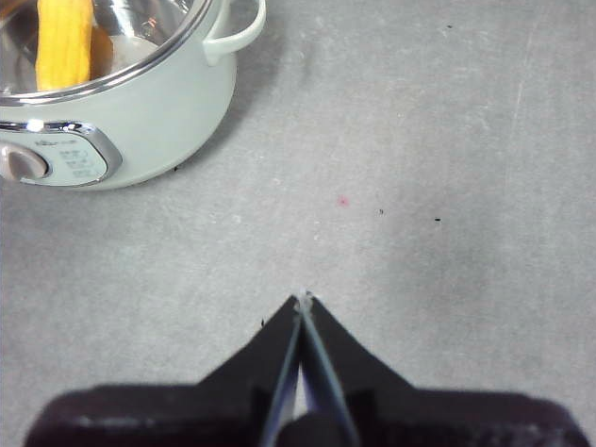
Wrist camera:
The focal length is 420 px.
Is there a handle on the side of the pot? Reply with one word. Yes
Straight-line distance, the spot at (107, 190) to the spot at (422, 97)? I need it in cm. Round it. Roughly 33 centimeters in a straight line.
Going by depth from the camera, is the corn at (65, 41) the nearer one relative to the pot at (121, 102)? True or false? false
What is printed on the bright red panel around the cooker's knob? The panel around the knob isn't red; it is pale with a shiny silver rim.
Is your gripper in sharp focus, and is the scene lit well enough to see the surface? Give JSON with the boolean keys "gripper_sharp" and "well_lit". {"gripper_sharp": false, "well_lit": true}
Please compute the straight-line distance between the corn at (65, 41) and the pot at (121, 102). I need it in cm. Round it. 11 centimeters or so.
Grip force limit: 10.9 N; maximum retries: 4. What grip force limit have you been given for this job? 10.9 N
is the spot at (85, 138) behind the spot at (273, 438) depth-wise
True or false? true
